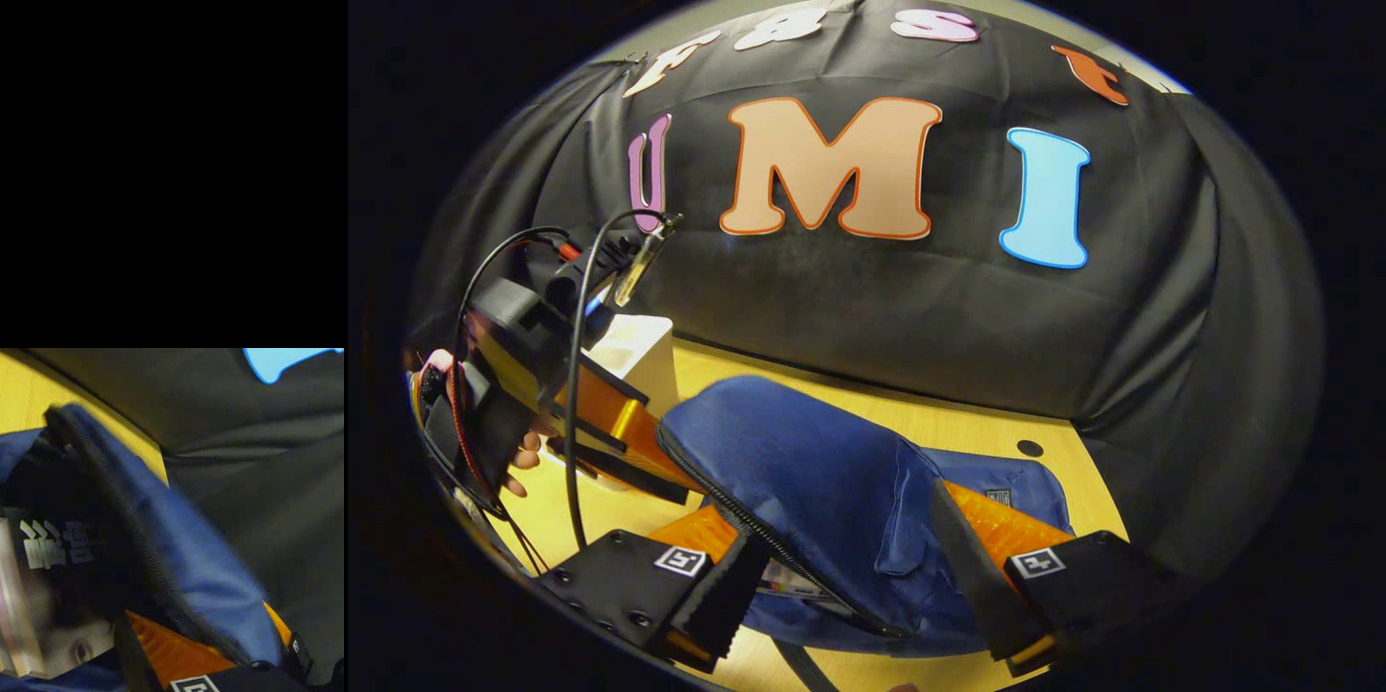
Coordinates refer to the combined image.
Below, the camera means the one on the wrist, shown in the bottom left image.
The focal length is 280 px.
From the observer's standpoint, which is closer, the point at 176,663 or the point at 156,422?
the point at 176,663

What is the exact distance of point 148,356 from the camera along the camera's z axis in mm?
393

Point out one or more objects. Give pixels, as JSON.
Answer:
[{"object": "open schoolbag", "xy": [197, 563]}]

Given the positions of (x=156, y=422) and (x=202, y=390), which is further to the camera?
(x=156, y=422)

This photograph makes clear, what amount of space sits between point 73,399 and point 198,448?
38.8 centimetres

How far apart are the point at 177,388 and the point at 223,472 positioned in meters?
0.388

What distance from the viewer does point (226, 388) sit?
507mm

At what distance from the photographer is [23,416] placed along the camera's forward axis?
34.1 centimetres

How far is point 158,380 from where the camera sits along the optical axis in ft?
1.513

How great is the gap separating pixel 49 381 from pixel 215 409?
0.363m

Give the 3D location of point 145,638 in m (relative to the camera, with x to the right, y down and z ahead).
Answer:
(-0.008, 0.065, 0.122)

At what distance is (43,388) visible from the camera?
0.396 m

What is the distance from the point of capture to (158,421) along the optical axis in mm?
608

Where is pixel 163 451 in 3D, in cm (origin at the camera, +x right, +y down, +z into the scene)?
(-1.5, -21.7, 75.8)

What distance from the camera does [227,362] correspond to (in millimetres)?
428

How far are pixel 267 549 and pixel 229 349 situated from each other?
1.816 ft

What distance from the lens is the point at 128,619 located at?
0.142 m

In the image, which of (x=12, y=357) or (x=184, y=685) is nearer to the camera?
(x=184, y=685)
